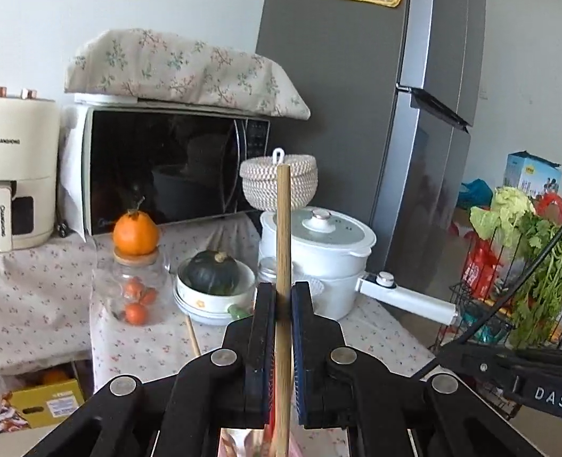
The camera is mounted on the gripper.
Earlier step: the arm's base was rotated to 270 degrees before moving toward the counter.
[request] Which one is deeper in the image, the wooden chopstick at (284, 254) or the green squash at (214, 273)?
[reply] the green squash
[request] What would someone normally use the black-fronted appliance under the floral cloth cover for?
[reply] Heating up food
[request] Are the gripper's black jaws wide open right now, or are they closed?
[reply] Closed, or nearly so
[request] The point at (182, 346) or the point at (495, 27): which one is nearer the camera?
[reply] the point at (182, 346)
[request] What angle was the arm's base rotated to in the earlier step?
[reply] The arm's base was rotated to 270 degrees.
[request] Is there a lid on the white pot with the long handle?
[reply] Yes, there is
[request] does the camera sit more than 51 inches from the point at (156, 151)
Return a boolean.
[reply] false
